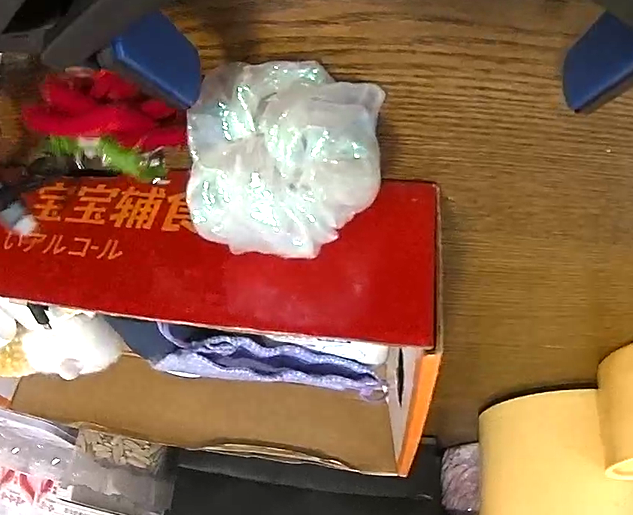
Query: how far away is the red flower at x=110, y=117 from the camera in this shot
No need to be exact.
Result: Around 0.16m.
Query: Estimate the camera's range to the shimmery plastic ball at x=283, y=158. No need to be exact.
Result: Estimated at 0.15m.
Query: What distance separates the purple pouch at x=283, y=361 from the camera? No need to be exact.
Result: That's 0.25m.
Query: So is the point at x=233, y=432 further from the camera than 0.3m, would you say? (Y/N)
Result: Y
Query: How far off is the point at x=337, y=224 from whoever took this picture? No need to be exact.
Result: I'd estimate 0.17m.
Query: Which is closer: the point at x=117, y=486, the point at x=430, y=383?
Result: Pretty sure it's the point at x=430, y=383.
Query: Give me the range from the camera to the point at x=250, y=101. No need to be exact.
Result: It's 0.16m away.
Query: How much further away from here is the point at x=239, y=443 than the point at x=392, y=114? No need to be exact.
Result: Depth difference is 0.19m.
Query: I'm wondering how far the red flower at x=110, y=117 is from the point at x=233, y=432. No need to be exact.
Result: Approximately 0.29m.
